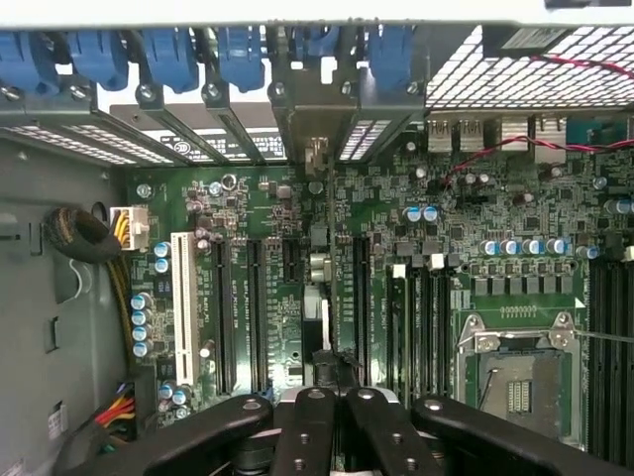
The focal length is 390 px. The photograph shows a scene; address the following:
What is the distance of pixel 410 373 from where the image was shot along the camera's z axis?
0.233 meters

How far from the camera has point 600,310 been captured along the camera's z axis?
9.21 inches

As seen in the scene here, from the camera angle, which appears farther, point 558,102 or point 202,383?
point 202,383

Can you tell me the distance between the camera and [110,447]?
189mm

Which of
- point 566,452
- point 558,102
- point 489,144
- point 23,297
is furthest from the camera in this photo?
point 489,144

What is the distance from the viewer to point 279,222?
9.04 inches

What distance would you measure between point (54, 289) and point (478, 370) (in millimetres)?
230

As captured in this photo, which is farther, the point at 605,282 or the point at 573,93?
the point at 605,282

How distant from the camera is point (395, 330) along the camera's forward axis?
0.232 metres

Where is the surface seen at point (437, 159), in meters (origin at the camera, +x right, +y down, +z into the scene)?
(0.071, -0.049, 0.227)

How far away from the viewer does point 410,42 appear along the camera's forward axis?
0.342 ft

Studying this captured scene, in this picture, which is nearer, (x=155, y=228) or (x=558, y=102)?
(x=558, y=102)

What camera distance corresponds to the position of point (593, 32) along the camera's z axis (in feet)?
0.340

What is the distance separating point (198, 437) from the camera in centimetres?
8.5

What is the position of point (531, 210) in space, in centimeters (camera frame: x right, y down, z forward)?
(12.9, -1.9, 23.2)

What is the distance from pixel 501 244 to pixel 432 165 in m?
0.063

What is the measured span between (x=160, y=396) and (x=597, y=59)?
0.834 feet

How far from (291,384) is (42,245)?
0.148 m

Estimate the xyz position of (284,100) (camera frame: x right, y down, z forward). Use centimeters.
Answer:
(-1.0, -4.4, 12.1)

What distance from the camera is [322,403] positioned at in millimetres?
105

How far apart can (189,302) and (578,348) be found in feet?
0.766

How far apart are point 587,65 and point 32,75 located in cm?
17.0

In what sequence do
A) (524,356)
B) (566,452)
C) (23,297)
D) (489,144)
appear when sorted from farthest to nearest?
1. (524,356)
2. (489,144)
3. (23,297)
4. (566,452)
